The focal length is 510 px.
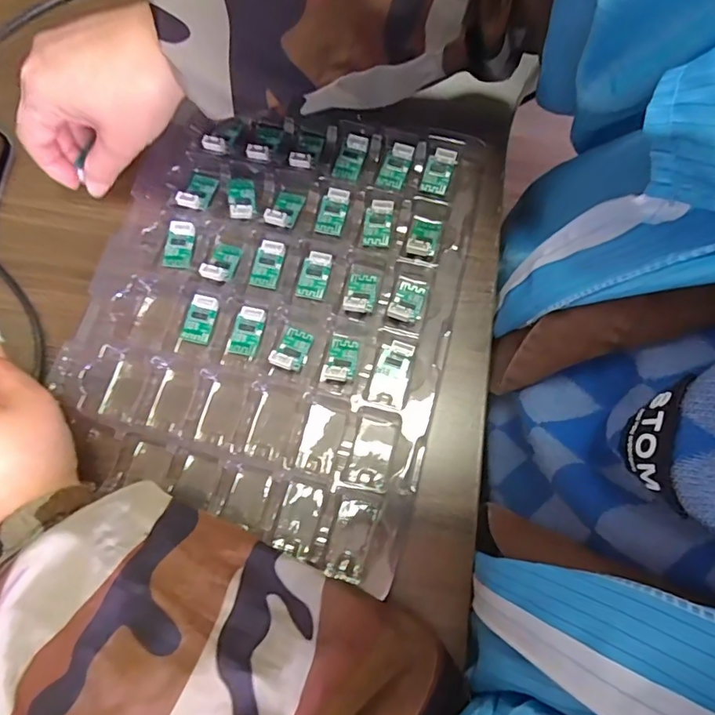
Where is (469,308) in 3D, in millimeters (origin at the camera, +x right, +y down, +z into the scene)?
(68, -30, 312)

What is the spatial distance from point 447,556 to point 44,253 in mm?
307

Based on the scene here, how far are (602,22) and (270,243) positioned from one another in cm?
19.9

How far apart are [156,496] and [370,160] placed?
0.778 feet

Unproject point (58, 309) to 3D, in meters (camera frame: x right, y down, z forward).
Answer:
(-0.184, -0.030, 0.315)

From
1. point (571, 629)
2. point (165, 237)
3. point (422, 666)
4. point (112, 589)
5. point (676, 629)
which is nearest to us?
point (676, 629)

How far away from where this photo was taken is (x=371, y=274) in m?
0.314

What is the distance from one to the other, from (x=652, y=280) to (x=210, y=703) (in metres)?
0.223

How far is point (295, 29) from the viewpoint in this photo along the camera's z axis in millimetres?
244

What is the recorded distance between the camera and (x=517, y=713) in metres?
0.193

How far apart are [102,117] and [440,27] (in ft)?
0.597

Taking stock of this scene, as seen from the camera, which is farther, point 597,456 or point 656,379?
point 597,456

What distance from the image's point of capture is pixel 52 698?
0.185 m

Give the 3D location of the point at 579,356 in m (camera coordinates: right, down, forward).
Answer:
(0.097, -0.001, 0.224)

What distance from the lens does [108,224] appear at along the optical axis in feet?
1.087

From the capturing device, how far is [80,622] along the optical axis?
0.190 m

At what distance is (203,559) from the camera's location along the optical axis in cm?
22.0

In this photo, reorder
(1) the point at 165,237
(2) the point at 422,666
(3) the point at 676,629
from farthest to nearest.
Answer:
(1) the point at 165,237 → (2) the point at 422,666 → (3) the point at 676,629

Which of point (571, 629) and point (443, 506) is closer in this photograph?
point (571, 629)

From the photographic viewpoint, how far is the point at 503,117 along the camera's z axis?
1.182ft

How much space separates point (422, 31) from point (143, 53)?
0.457ft

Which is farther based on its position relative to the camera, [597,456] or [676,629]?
[597,456]

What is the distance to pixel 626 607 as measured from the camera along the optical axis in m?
0.164
